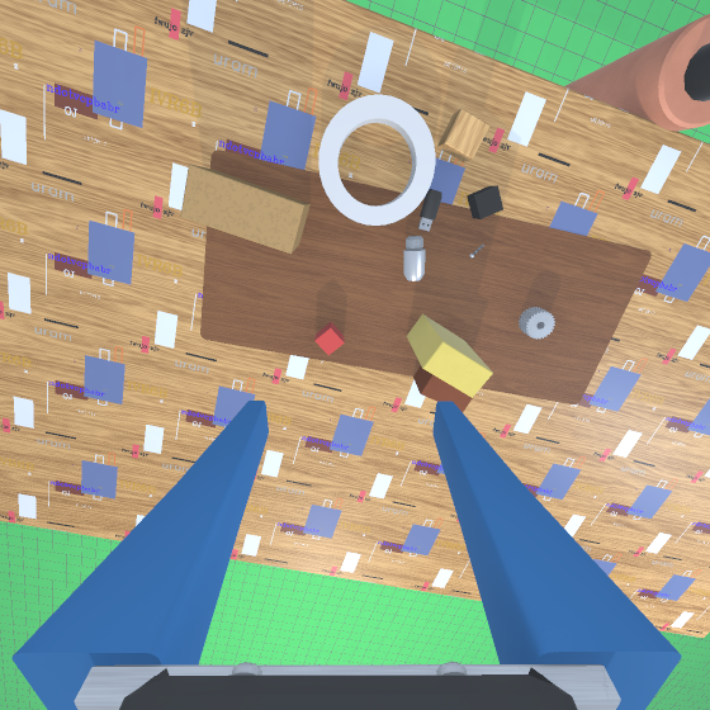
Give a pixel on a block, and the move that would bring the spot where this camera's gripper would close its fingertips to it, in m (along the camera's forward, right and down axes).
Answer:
(330, 339), offset (0.270, -0.026, -0.044)

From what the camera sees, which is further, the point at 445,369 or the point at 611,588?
the point at 445,369

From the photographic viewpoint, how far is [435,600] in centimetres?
177.4

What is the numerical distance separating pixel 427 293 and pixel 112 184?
0.35 m

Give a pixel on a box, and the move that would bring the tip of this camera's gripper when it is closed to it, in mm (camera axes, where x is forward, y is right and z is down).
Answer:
(244, 208), offset (165, -93, -152)

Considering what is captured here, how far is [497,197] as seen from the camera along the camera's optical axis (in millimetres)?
378

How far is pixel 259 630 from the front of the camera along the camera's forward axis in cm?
180.6

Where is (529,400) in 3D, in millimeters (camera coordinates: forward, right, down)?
(499, 231, 60)

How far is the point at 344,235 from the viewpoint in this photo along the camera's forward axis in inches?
16.11

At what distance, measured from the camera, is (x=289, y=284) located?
42.7cm

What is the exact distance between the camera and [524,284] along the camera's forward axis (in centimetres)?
43.8

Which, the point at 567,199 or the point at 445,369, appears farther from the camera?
the point at 567,199

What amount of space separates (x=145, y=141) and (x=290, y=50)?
0.17 meters

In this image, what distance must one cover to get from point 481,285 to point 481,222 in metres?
0.07

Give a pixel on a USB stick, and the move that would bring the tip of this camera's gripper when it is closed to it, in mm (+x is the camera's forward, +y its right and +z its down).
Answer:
(430, 209), offset (235, 80, -178)

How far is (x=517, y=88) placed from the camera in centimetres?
36.5

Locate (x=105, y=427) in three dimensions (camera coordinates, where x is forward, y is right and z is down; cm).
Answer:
(48.9, -32.3, 9.5)

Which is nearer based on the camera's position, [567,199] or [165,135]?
[165,135]

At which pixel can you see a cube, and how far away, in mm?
[484,202], 379 mm

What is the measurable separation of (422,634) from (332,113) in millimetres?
2237

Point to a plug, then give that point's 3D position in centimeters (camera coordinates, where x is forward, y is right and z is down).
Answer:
(413, 259), at (40.0, 6.3, -10.2)

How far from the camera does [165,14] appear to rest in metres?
0.33
